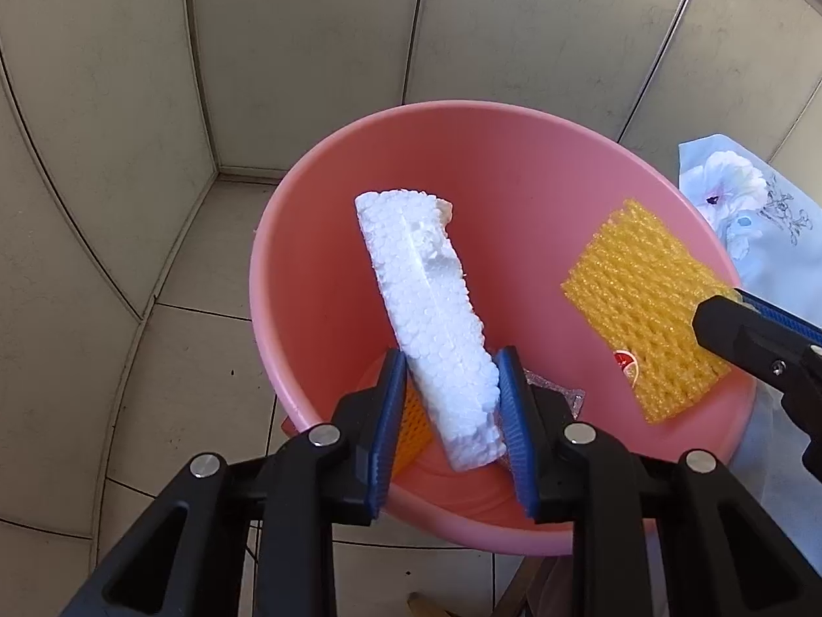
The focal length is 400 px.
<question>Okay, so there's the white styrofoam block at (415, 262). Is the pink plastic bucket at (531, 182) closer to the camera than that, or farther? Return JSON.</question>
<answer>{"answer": "farther"}</answer>
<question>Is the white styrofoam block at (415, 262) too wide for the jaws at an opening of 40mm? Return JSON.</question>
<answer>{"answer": false}</answer>
